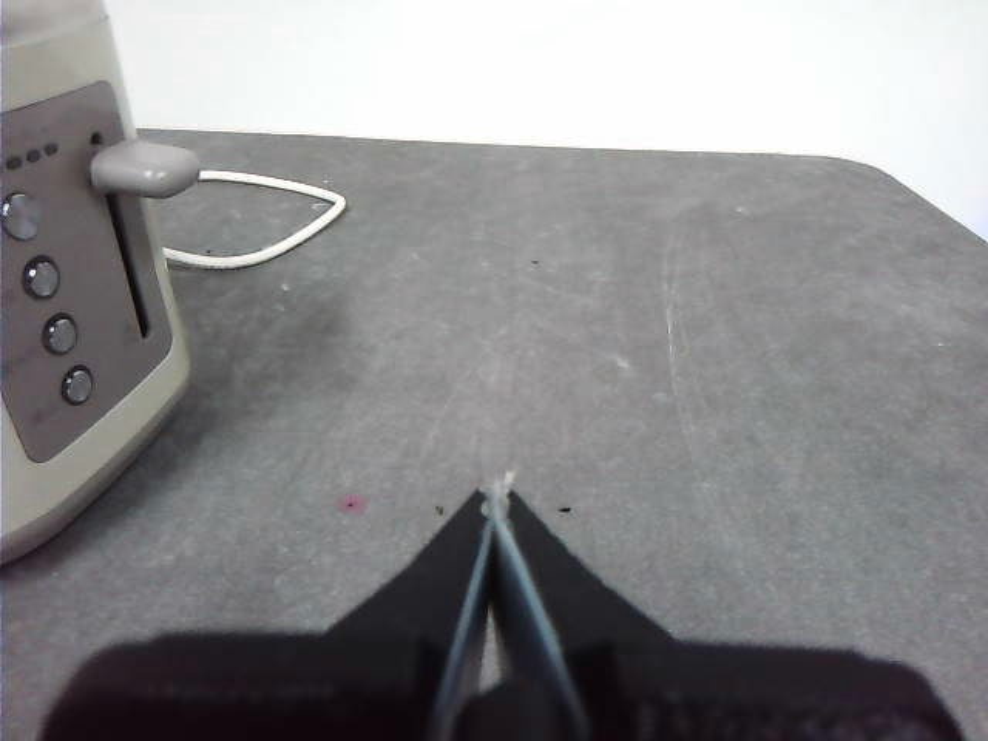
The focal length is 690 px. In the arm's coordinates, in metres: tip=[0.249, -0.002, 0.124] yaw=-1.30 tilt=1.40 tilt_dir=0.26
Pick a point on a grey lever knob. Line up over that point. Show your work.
Grey lever knob: pixel (135, 169)
Going straight down, the gripper lands: below the picture
Offset right in the picture: about -0.124 m
Offset up in the picture: about 0.131 m
Picture right, in the arm's axes = (cos(yaw), sin(yaw)) = (cos(-1.30), sin(-1.30)) = (0.267, -0.964)
Picture up, in the arm's axes = (-sin(yaw), cos(yaw)) = (0.964, 0.267)
Move = offset right * picture right + offset up * picture up = -0.124 * (0.267, -0.964) + 0.131 * (0.964, 0.267) = (0.093, 0.155) m
Goal = tip + move = (0.249, -0.002) + (0.093, 0.155) = (0.342, 0.153) m
Distance to move = sqrt(0.093^2 + 0.155^2) = 0.181 m
Lined up before moving (within 0.02 m)? 0.181 >= 0.02, so no
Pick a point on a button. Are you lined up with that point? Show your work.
Button: pixel (22, 212)
Going straight down, the gripper lands: below the picture
Offset right in the picture: about -0.146 m
Offset up in the picture: about 0.103 m
Picture right, in the arm's axes = (cos(yaw), sin(yaw)) = (cos(-1.30), sin(-1.30)) = (0.267, -0.964)
Picture up, in the arm's axes = (-sin(yaw), cos(yaw)) = (0.964, 0.267)
Move = offset right * picture right + offset up * picture up = -0.146 * (0.267, -0.964) + 0.103 * (0.964, 0.267) = (0.060, 0.168) m
Goal = tip + move = (0.249, -0.002) + (0.060, 0.168) = (0.309, 0.166) m
Distance to move = sqrt(0.060^2 + 0.168^2) = 0.178 m
Lined up (within 0.02 m)? 0.178 >= 0.02, so no
